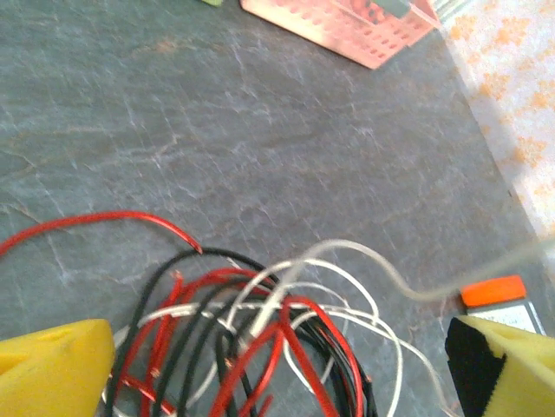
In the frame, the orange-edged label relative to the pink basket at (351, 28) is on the right.
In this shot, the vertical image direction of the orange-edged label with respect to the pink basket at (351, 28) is down.
